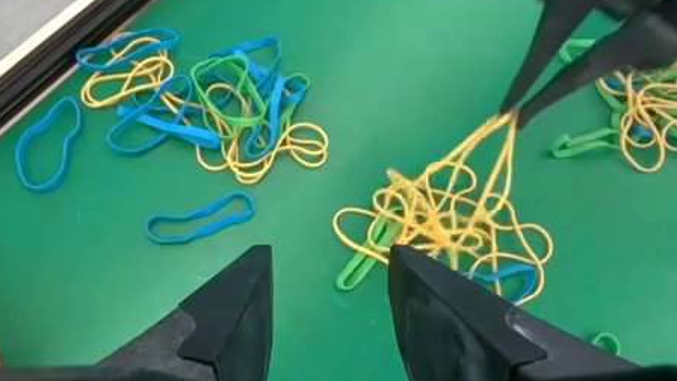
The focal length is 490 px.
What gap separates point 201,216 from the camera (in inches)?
13.48

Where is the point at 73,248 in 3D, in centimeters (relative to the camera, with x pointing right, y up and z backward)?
(-18.0, -4.0, -31.4)

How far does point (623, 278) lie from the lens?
0.401 metres

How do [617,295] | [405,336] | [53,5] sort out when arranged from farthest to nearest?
1. [53,5]
2. [617,295]
3. [405,336]

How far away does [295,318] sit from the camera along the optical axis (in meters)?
0.332

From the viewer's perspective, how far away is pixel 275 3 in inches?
17.02

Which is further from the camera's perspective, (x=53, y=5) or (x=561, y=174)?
(x=53, y=5)

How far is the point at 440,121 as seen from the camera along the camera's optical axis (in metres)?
0.421

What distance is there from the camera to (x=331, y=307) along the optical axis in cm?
34.0

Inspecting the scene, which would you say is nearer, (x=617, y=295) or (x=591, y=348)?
(x=591, y=348)

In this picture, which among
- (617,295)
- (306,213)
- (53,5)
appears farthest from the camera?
(53,5)

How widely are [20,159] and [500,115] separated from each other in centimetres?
32.3

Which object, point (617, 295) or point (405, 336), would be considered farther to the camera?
point (617, 295)

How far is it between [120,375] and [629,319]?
431 mm

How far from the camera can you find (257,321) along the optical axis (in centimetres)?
8.1

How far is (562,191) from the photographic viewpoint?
42.1 centimetres

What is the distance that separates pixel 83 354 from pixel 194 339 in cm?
28.2

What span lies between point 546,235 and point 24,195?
389 millimetres

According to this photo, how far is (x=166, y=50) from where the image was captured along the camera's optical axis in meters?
0.383

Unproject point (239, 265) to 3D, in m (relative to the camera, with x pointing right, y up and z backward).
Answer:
(-0.019, -0.014, -0.093)

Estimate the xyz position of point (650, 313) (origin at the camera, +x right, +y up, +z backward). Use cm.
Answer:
(23.3, -9.3, -39.5)

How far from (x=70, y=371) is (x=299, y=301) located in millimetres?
309

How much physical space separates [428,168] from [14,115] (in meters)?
0.317
